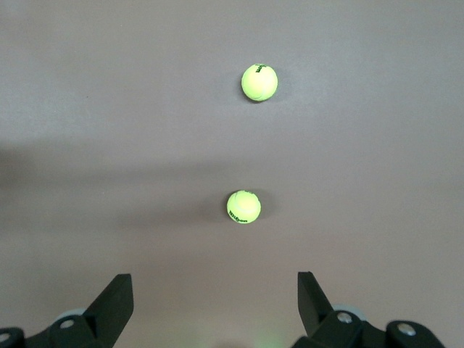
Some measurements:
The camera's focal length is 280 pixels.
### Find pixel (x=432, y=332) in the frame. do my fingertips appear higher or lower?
In the frame, the fingertips appear higher than pixel (x=432, y=332).

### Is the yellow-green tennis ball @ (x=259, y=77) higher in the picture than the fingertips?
Yes.

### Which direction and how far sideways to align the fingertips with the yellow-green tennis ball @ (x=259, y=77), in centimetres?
It comes to 6.2cm to the right.

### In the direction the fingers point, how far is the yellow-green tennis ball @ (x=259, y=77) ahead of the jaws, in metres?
Roughly 0.373m ahead of the tips.

